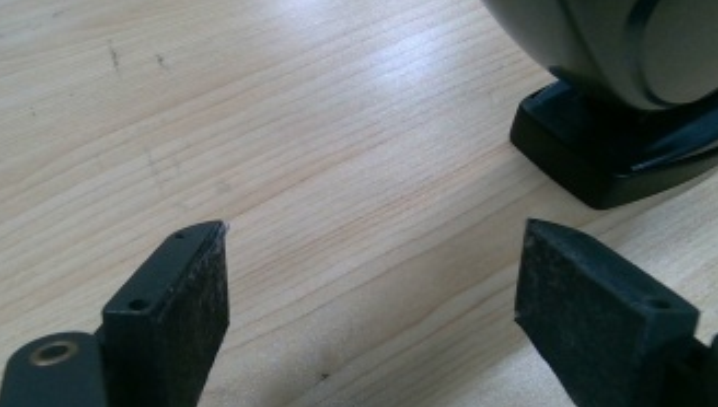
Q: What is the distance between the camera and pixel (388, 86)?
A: 206 millimetres.
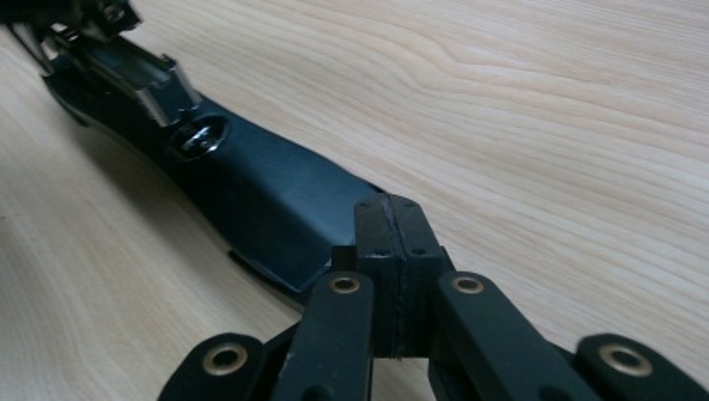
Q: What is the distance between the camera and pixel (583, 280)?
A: 116 millimetres.
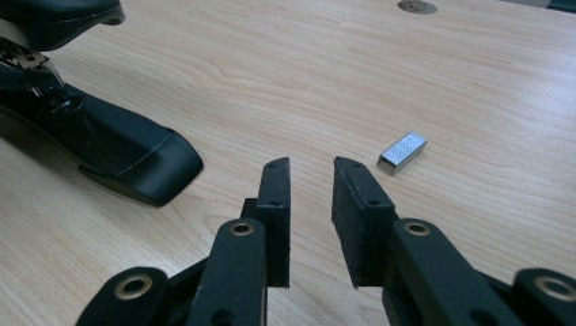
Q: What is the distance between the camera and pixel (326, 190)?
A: 174 millimetres.
